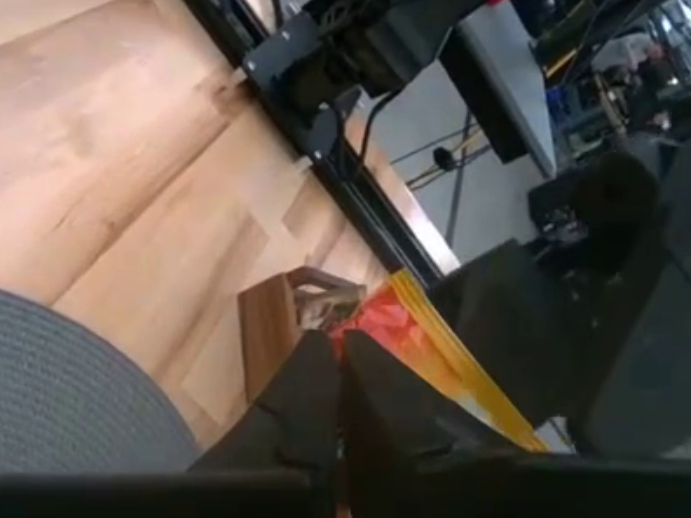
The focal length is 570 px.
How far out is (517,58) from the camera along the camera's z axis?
1.043 meters

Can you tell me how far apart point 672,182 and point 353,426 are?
94mm

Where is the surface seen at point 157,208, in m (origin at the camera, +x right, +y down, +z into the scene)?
(-0.135, -0.036, 0.392)

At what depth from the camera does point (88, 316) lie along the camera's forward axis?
1.027 feet

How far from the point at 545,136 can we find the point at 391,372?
936 millimetres

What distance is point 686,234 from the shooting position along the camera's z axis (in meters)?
0.126

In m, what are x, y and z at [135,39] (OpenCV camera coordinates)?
(-0.171, -0.179, 0.441)

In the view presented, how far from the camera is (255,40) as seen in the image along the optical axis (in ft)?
1.873

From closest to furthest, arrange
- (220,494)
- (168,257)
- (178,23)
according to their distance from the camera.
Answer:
(220,494), (168,257), (178,23)

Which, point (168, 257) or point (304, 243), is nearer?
point (168, 257)

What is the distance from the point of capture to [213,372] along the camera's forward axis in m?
0.377

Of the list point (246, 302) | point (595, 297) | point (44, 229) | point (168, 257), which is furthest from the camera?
point (246, 302)

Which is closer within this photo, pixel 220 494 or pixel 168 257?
pixel 220 494

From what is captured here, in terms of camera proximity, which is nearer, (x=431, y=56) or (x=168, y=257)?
(x=168, y=257)

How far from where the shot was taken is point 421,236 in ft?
2.514

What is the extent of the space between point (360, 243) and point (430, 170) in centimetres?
72.3

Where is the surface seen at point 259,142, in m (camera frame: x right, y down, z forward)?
(-0.083, -0.111, 0.532)

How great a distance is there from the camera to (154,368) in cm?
33.8

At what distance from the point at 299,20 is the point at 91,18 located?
0.937ft

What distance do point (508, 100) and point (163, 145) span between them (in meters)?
0.594

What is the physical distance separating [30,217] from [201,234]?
0.439 feet

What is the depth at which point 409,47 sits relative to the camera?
505 mm

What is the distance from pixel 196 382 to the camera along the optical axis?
1.189 feet
